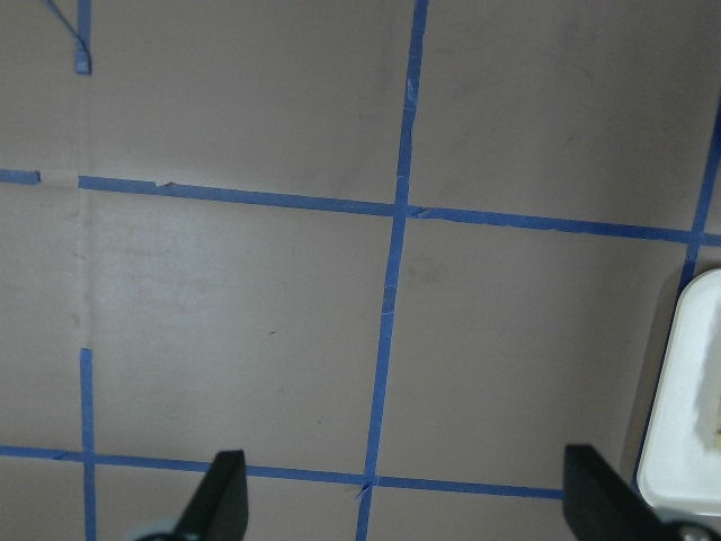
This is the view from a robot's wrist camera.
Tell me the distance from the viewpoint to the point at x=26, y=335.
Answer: Around 424 millimetres.
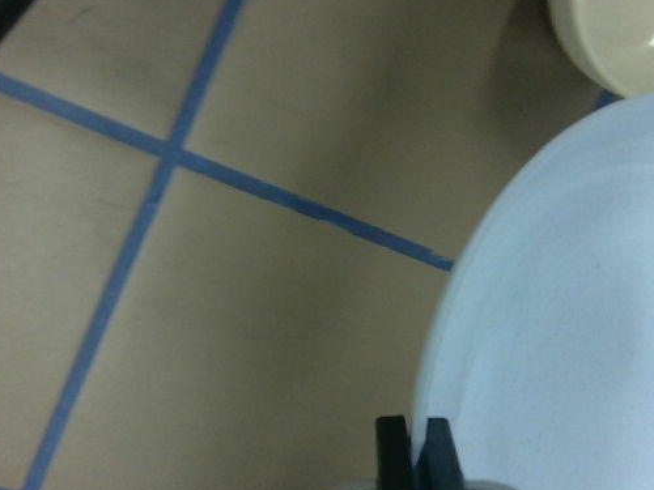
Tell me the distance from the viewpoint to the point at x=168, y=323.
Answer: Around 382 millimetres.
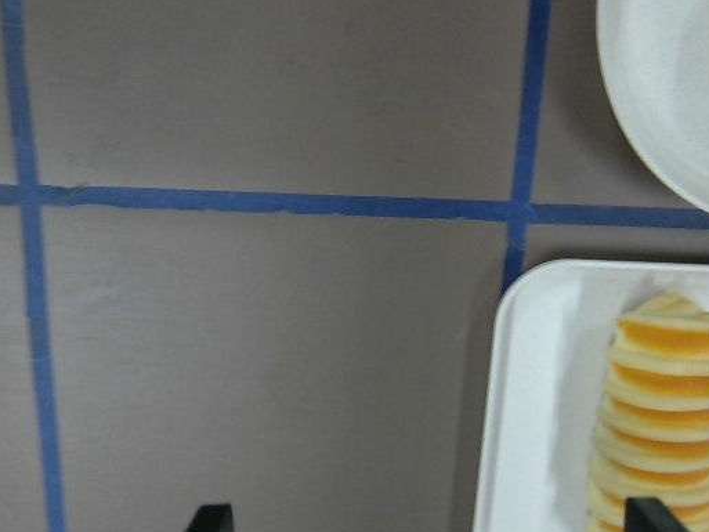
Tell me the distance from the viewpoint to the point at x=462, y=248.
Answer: Around 316 millimetres.
